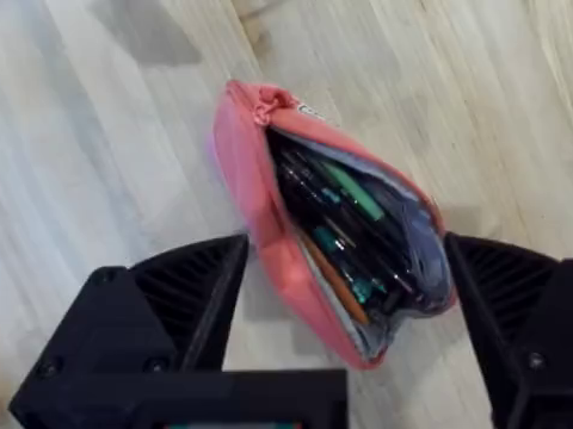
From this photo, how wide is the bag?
10.5 cm.
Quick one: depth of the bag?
26.4 cm.
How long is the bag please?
21.2 cm.
